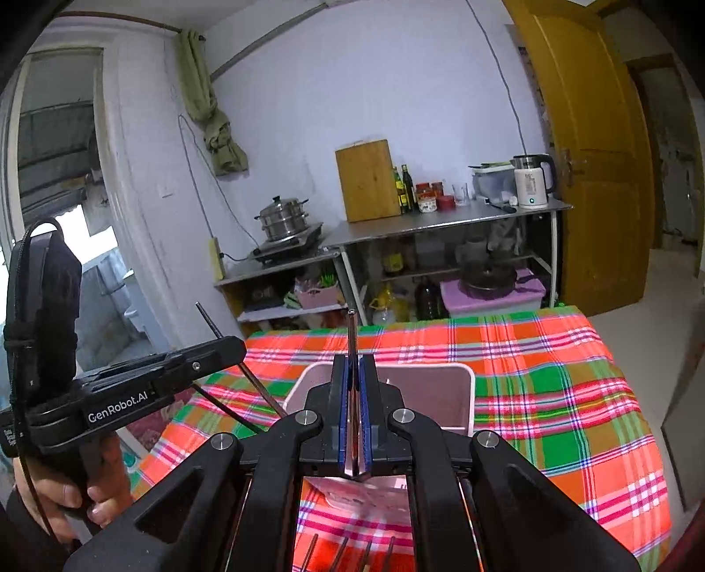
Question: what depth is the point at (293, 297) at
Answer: ~142.0cm

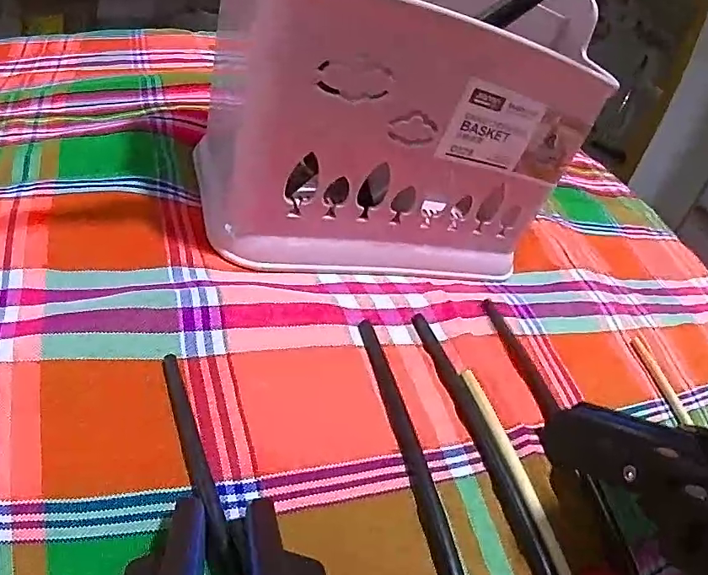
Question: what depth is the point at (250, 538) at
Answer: ~9.4cm

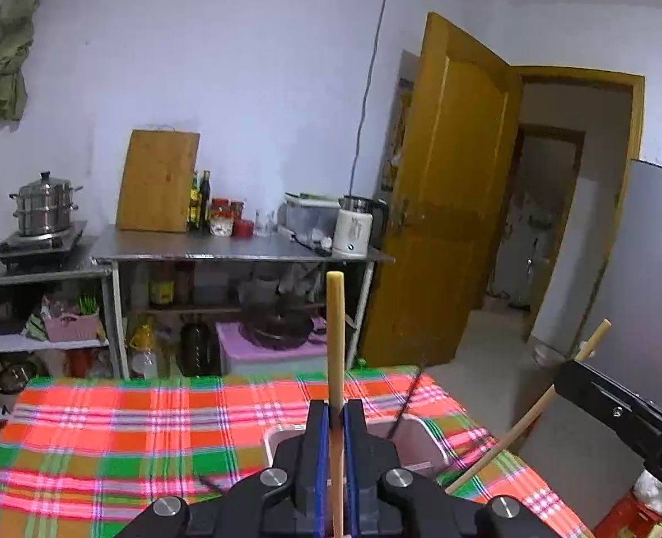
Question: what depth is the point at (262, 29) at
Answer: ~133.0cm

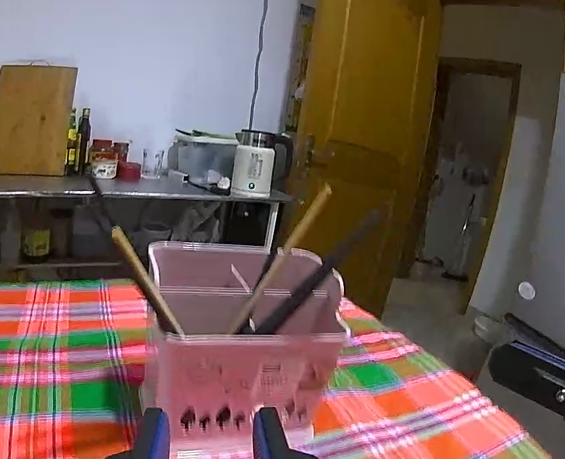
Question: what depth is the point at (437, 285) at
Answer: ~355.8cm

